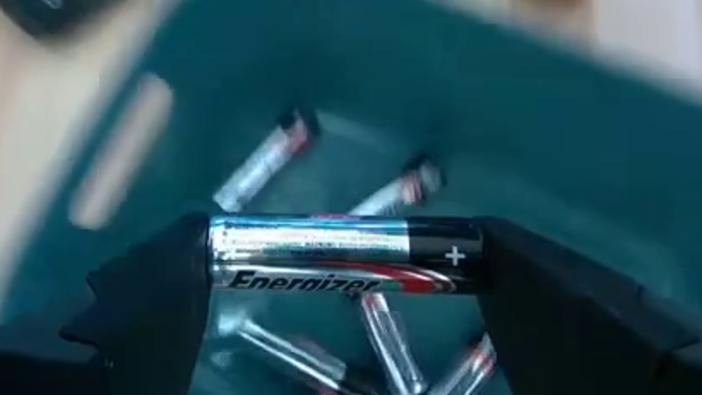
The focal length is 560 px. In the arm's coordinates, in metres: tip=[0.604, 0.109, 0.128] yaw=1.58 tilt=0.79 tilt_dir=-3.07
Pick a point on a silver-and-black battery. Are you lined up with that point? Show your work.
Silver-and-black battery: pixel (345, 257)
Spot straight below the gripper: (347, 241)
Offset right in the picture ~ -0.001 m
Offset up in the picture ~ -0.006 m
Picture right, in the arm's axes = (cos(yaw), sin(yaw)) = (cos(1.58), sin(1.58)) = (-0.009, 1.000)
Picture up, in the arm's axes = (-sin(yaw), cos(yaw)) = (-1.000, -0.009)
Move = offset right * picture right + offset up * picture up = -0.001 * (-0.009, 1.000) + (-0.006) * (-1.000, -0.009) = (0.006, -0.001) m
Goal = tip + move = (0.604, 0.109) + (0.006, -0.001) = (0.610, 0.108) m
Distance to move = sqrt(0.006**2 + (-0.001)**2) = 0.006 m
Lined up (within 0.02 m)? 0.006 < 0.02, so yes
